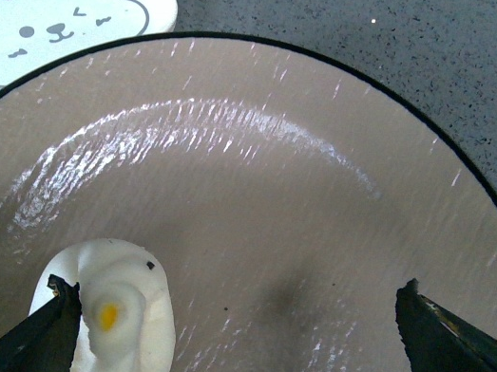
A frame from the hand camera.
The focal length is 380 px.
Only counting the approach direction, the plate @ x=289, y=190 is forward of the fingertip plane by 6.7 cm.
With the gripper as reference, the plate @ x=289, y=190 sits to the right.
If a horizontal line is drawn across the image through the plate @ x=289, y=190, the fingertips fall below it.
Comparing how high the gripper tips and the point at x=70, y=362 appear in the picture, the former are higher.
